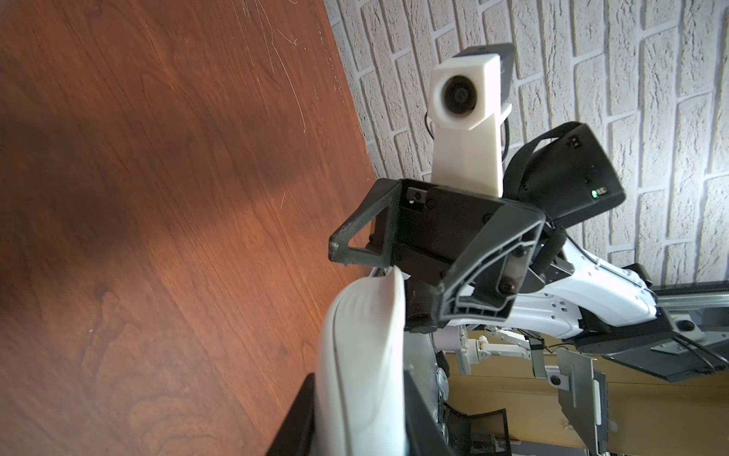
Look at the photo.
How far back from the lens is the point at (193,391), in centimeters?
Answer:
around 19.4 centimeters
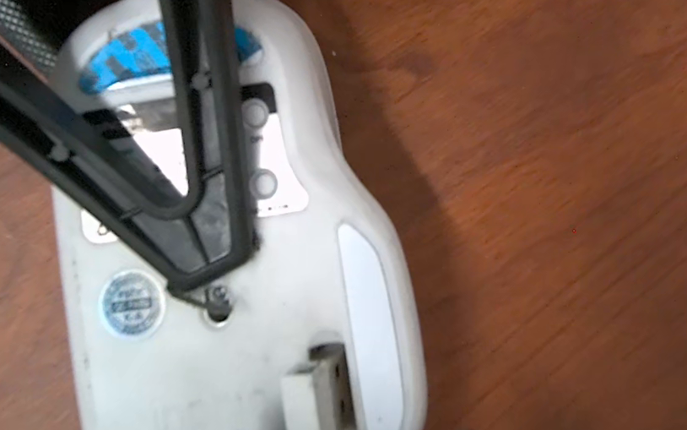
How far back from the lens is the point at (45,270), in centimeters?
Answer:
around 14.1 centimeters
